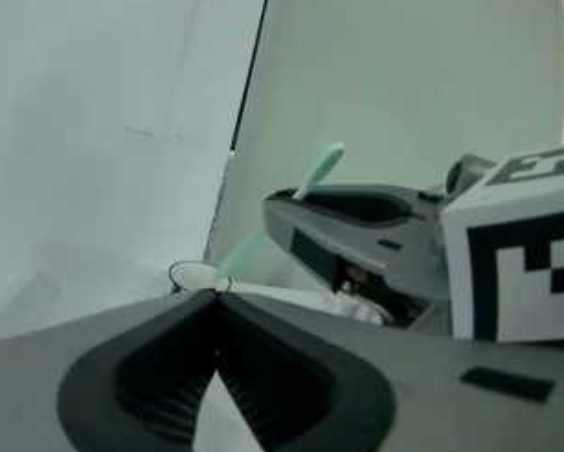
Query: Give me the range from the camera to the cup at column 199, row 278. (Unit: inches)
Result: 13.2 in
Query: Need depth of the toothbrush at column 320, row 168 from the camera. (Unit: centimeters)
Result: 17.4 cm
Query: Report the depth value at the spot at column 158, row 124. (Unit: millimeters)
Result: 326 mm
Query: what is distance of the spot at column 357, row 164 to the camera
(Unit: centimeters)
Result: 63.1 cm
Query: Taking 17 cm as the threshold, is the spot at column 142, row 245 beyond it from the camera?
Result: Yep
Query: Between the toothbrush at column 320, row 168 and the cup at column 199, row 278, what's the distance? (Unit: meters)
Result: 0.227 m
